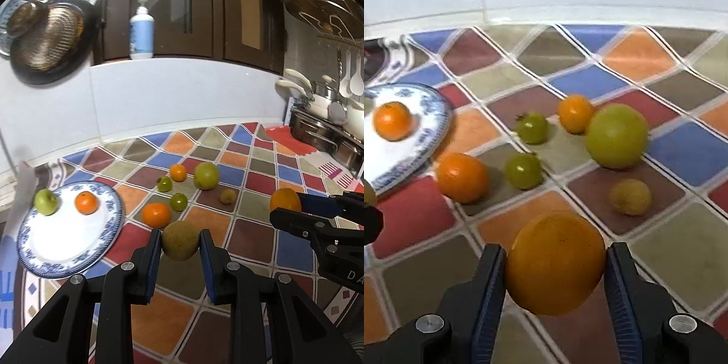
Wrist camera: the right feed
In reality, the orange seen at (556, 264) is 2.9 cm wide.
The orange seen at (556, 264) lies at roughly 10.6 cm from the camera.
